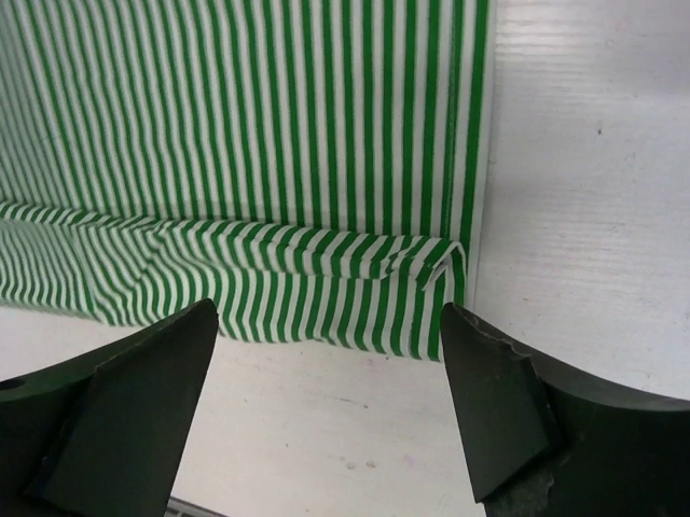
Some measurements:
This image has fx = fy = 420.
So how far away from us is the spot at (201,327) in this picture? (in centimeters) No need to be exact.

about 13 cm

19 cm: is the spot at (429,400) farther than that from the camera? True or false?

true

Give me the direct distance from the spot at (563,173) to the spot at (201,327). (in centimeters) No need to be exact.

about 16 cm

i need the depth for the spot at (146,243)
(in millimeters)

about 275 mm

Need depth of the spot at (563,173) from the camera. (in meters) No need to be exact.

about 0.18 m

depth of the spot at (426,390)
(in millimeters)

about 245 mm

